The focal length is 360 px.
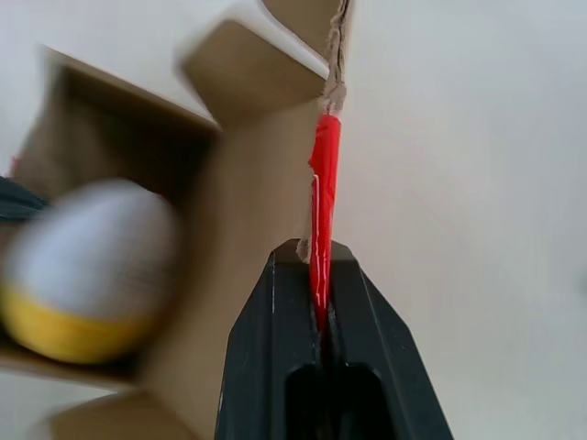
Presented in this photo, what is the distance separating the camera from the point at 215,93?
0.589 ft

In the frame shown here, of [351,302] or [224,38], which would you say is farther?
[224,38]

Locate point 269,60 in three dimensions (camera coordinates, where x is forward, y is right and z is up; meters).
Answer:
(0.152, -0.008, 0.066)

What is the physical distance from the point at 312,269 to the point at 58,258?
125mm

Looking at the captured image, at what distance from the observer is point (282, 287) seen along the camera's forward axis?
6.5 cm

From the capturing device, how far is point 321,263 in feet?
0.21

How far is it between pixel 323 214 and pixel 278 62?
106 millimetres

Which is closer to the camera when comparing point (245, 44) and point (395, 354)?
point (395, 354)

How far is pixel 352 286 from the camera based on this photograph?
0.216 feet

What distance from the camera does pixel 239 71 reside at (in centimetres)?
16.3

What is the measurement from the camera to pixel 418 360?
0.06m

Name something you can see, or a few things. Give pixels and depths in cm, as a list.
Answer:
- red tape (323,206): 6.8 cm

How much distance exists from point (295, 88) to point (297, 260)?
10.9cm

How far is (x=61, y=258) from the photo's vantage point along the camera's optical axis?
0.14m

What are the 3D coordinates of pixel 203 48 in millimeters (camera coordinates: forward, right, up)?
(160, -38, 75)

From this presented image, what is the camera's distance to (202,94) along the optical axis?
0.18 meters

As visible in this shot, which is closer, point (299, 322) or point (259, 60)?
point (299, 322)
